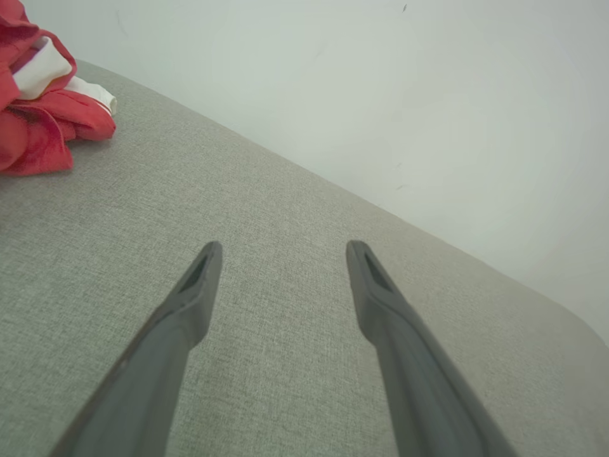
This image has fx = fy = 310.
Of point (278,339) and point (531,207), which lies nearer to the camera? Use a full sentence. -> Looking at point (278,339) and point (531,207), the camera sits closer to point (278,339).
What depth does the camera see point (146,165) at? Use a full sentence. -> Point (146,165) has a depth from the camera of 26.1 centimeters.
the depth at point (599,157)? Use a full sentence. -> Seen from the camera, point (599,157) lies at a depth of 62.2 centimeters.
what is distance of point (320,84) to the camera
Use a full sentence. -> The camera sees point (320,84) at a depth of 58.1 centimeters.
